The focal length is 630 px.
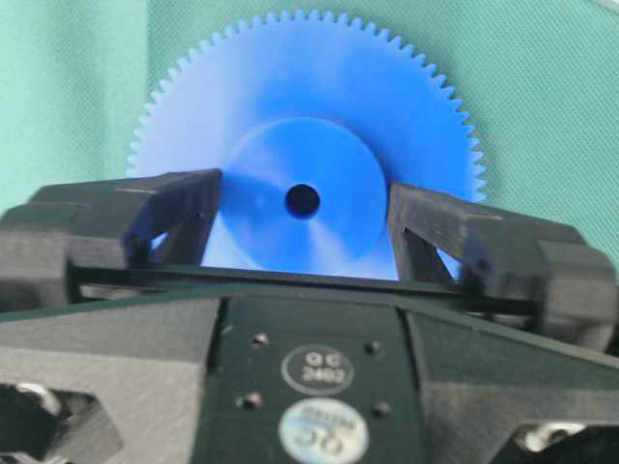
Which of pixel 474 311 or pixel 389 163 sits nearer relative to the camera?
pixel 474 311

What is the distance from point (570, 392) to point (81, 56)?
0.185 meters

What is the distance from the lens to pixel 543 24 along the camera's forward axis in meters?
0.192

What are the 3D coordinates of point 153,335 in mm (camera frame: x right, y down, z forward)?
(-22, 14, 92)

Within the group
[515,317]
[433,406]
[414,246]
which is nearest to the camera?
[433,406]

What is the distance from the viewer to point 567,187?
0.672 ft

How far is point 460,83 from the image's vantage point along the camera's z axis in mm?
200

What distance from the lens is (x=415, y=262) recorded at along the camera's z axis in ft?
0.554

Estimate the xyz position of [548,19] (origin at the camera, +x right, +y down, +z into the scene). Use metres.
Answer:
(0.074, -0.068, 0.192)

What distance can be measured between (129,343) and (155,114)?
11.5cm

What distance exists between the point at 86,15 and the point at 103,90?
0.024m

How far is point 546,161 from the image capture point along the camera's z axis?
0.203 metres

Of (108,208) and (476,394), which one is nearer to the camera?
(476,394)

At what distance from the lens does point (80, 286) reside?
0.119 metres

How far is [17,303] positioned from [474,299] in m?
0.085

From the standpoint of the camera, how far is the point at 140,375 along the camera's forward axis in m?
0.087

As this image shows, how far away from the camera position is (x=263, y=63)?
0.184 meters

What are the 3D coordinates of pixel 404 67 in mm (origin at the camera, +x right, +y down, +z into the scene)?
(29, -50, 183)

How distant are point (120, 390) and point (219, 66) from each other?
0.122 m

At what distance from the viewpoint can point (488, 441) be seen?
0.284 feet

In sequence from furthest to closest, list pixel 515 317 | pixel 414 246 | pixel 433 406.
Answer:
pixel 414 246
pixel 515 317
pixel 433 406

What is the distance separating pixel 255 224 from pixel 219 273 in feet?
0.211

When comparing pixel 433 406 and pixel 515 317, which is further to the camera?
pixel 515 317
